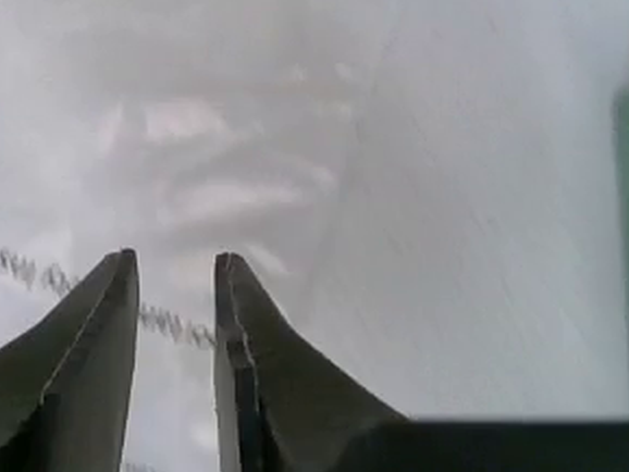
Depth reading at the spot at pixel (464, 262)? I need it in cm. No need to be exact. Number only.
32
I'm trying to figure out if the spot at pixel (105, 444) or the notebook near (79, 101) is closer to the camera. Which?
spot at pixel (105, 444)
Range to the spot at pixel (379, 40)? I need it in cm. No need to be exact. Number only.
32
Please report the distance between the lens and the spot at pixel (534, 25). I need it in cm. No need to be exact. Number only.
33
Distance of the spot at pixel (249, 138) from the lens? I need it in cm. No need to be exact. Number only.
30
So is the spot at pixel (421, 370) further from the camera than 13 cm, would you say? True or false?
True.
